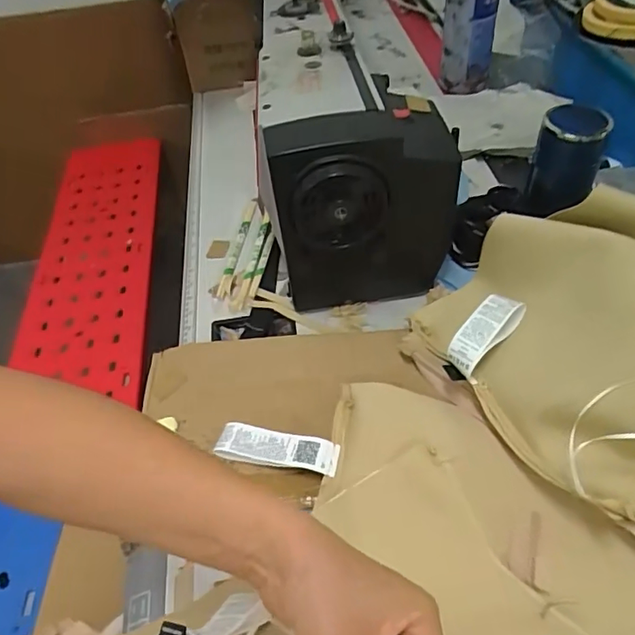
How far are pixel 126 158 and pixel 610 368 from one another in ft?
4.400

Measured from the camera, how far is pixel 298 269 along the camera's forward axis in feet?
1.868

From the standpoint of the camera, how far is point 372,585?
26.7 centimetres

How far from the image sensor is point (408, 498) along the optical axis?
0.442 meters

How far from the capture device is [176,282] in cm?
158.3

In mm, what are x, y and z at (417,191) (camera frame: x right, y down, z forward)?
(96, -122, 512)

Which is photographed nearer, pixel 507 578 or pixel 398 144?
pixel 507 578

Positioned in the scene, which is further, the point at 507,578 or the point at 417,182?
the point at 417,182

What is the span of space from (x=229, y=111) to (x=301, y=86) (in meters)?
0.615

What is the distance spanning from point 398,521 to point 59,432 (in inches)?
10.46

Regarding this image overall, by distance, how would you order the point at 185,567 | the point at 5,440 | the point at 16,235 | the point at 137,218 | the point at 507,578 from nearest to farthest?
the point at 5,440, the point at 507,578, the point at 185,567, the point at 137,218, the point at 16,235

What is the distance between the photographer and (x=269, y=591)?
0.284 metres

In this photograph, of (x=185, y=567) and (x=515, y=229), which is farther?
(x=515, y=229)

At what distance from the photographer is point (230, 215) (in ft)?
4.254

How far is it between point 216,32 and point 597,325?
0.809 m

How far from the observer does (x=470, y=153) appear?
31.75 inches

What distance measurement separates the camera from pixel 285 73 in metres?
0.582

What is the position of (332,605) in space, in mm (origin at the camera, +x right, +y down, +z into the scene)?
(7, 135, 256)

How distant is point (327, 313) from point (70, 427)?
382 mm

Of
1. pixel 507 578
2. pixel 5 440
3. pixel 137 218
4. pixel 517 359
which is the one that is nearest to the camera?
pixel 5 440

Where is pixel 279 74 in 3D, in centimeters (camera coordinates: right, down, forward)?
(-4.2, -26.9, 58.3)

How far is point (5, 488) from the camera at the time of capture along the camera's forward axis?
28.9 centimetres

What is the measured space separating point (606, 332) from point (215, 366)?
1.231 feet
